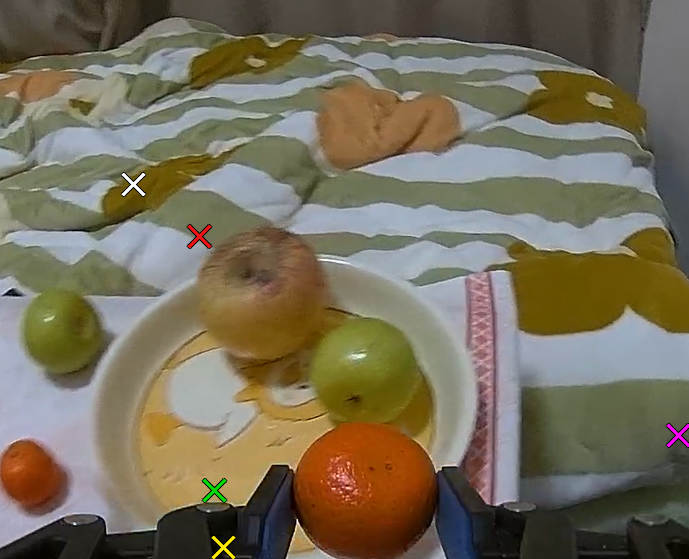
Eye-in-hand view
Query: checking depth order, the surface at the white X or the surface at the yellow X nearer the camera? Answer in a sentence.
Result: Between the surface at the white X and the surface at the yellow X, the lens is nearest to the surface at the yellow X.
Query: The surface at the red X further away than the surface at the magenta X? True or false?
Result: True.
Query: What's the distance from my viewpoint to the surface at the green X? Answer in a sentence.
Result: The distance from the camera to the surface at the green X comes out to 11.3 inches.
